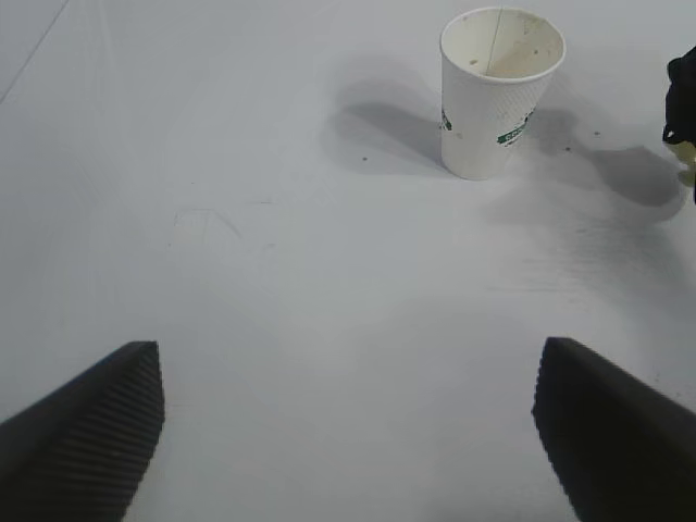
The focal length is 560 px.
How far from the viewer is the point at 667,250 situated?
0.453 metres

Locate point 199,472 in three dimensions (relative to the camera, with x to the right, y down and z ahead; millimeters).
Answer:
(-98, 143, 356)

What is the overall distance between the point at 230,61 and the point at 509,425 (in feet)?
1.457

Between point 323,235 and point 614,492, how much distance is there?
37.6 centimetres

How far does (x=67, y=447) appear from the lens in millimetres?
87

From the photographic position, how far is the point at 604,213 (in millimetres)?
474

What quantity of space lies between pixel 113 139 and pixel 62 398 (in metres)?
0.480

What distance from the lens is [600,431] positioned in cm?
9.9

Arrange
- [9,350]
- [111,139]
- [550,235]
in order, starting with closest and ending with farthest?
[9,350]
[550,235]
[111,139]

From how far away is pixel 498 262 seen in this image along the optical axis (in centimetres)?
44.6

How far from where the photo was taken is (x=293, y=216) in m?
0.472

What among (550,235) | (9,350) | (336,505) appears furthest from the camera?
(550,235)

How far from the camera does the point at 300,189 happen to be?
489mm

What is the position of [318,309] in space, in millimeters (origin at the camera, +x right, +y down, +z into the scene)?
(-28, 48, 422)

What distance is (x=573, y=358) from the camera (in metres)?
0.109

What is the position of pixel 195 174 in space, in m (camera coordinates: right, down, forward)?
(-0.141, -0.063, 0.498)

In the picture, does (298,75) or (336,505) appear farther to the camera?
(298,75)

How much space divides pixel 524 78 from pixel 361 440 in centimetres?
26.9

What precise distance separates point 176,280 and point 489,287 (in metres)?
0.242

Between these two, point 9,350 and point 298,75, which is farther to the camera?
point 298,75

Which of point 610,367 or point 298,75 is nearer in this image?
point 610,367

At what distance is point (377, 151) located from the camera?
0.516 meters

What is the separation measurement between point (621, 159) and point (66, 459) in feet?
1.713
